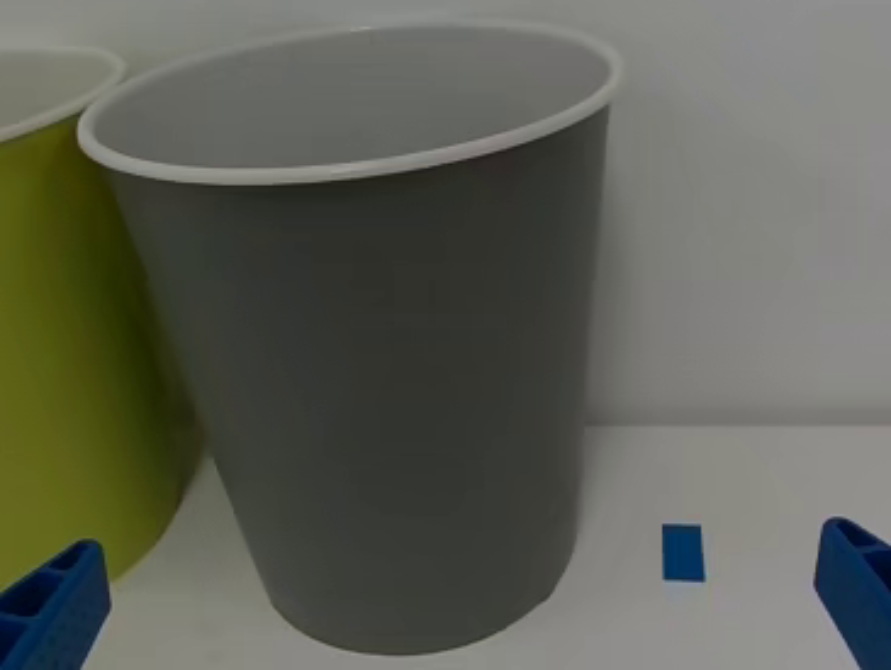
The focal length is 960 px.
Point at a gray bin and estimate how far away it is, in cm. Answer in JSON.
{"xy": [407, 400], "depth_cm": 34.1}
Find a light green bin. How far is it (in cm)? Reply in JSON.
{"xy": [3, 354], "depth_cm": 38.2}
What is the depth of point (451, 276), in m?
0.316
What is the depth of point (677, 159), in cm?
48.3
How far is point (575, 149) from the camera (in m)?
0.324
